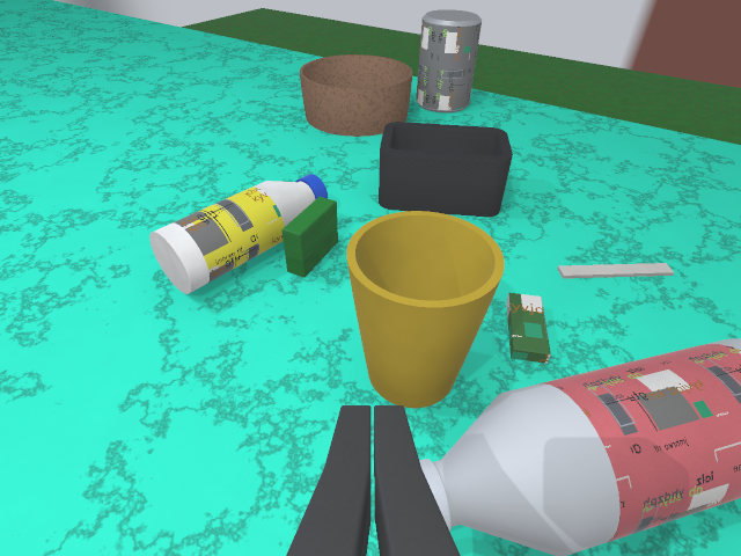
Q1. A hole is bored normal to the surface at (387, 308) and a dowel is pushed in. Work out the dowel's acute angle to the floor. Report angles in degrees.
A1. 6°.

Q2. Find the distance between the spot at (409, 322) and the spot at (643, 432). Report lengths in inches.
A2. 4.1 inches.

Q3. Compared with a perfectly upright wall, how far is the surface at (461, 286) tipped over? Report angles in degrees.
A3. 7°.

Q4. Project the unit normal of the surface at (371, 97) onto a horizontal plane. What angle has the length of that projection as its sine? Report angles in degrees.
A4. 88°.

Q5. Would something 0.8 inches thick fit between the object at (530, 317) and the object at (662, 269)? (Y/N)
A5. Y.

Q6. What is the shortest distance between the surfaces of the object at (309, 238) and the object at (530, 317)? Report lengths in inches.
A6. 5.7 inches.

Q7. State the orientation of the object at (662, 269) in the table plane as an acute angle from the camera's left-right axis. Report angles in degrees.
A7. 3°.

